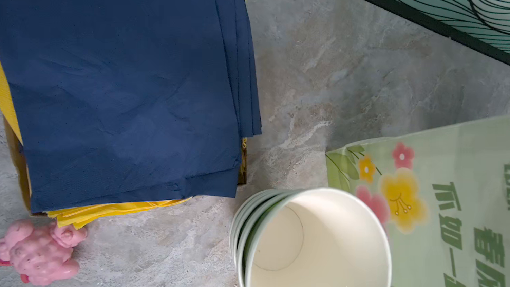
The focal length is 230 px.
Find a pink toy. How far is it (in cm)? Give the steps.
Location: (35, 249)
Endpoints: (31, 282), (42, 226)
Size in pixels = √((42 − 31)² + (282 − 226)²) = 57 px
Actual size ≈ 5.7 cm
Depth = focal length × actual size / size in pixels = 230 × 5.7 / 57 = 23.0 cm
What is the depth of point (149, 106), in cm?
24.2
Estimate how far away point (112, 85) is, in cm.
23.2
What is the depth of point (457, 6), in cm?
40.9
